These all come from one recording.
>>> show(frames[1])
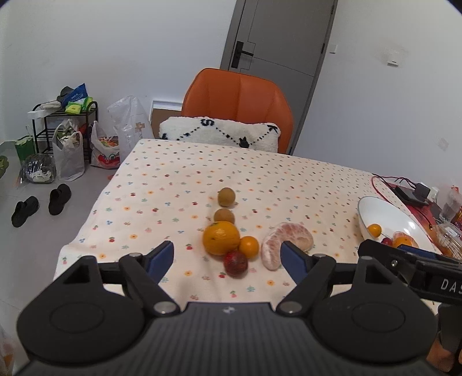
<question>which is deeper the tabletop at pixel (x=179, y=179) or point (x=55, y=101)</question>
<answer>Point (x=55, y=101).</answer>
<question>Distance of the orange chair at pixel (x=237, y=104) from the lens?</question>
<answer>2.9 feet.</answer>
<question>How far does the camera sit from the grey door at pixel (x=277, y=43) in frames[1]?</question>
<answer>4.8 feet.</answer>
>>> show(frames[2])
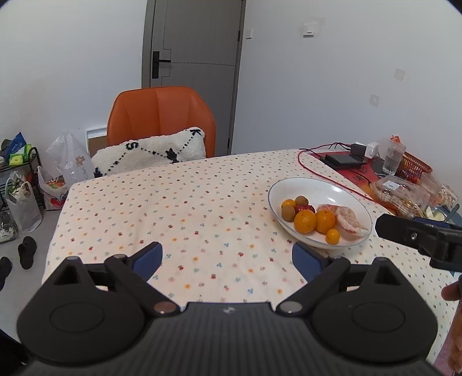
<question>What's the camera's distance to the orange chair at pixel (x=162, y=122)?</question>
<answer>2.9 feet.</answer>
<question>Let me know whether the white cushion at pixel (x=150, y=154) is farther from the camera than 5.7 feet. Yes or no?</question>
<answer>No.</answer>
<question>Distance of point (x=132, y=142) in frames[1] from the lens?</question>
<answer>4.8 feet.</answer>
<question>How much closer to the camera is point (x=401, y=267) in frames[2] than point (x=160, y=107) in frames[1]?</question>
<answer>4.3 feet.</answer>
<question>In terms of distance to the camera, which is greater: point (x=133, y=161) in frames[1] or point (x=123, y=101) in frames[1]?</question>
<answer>Point (x=123, y=101) in frames[1].</answer>
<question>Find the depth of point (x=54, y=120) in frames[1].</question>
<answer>4.4 feet.</answer>
